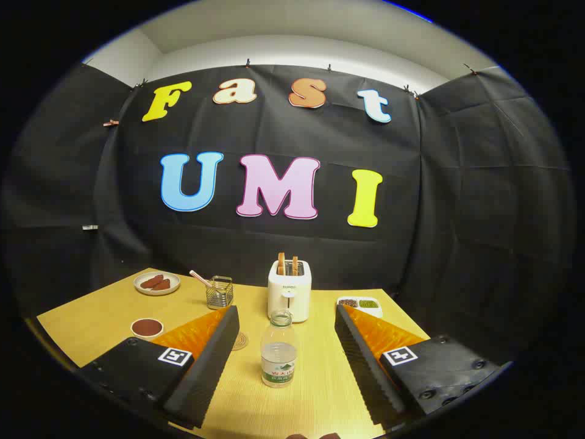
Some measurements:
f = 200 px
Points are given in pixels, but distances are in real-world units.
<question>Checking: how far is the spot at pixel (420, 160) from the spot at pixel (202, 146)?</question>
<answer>115.2 cm.</answer>
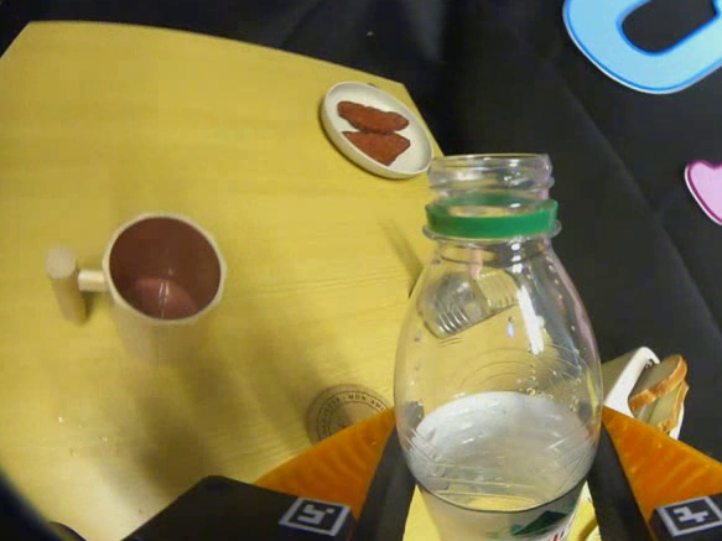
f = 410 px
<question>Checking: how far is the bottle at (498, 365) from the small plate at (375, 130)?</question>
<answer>63.2 cm.</answer>
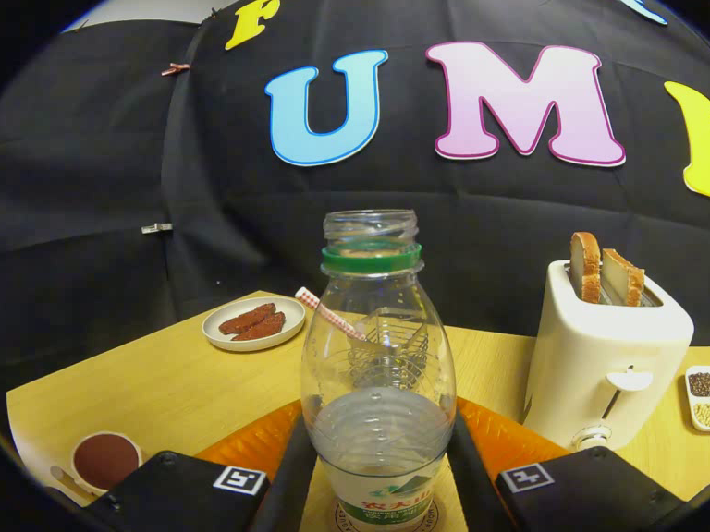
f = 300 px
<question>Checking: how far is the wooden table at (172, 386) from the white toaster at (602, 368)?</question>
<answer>52.1 cm.</answer>
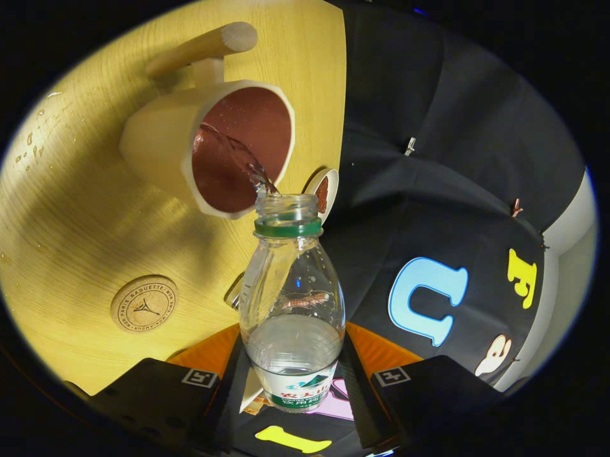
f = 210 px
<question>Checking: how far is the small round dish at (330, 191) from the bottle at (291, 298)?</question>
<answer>61.0 cm.</answer>
